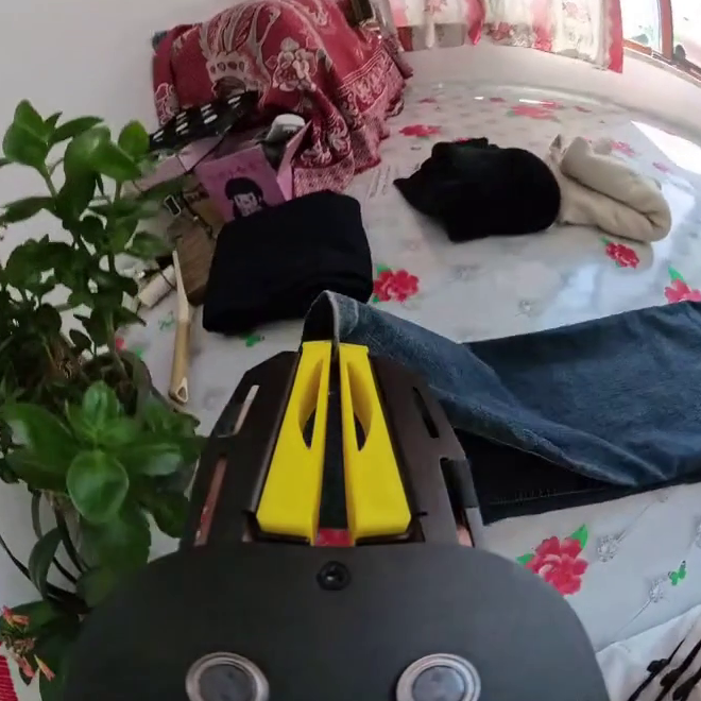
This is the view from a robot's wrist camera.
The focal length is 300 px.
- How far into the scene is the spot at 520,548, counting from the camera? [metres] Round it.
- The spot at 520,548 sits about 0.26 m away.
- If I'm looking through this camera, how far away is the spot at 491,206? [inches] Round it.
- It's roughly 18 in from the lens.
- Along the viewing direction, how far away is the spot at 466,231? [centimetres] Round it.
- That's 50 cm.
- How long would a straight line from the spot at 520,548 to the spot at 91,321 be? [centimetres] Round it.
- ~52 cm
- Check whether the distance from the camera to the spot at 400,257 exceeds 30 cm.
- Yep
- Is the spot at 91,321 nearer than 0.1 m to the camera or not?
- Nope
